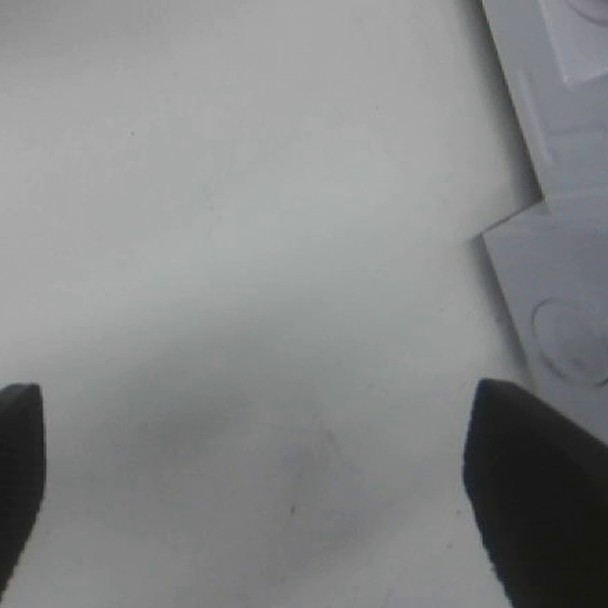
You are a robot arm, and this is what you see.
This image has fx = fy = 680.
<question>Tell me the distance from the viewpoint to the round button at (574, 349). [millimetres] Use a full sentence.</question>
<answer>Along the camera's viewing axis, the round button at (574, 349) is 249 millimeters out.</answer>
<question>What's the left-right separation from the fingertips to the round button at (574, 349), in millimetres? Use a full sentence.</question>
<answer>The TCP must translate sideways to align with the round button at (574, 349), by 117 millimeters right.</answer>
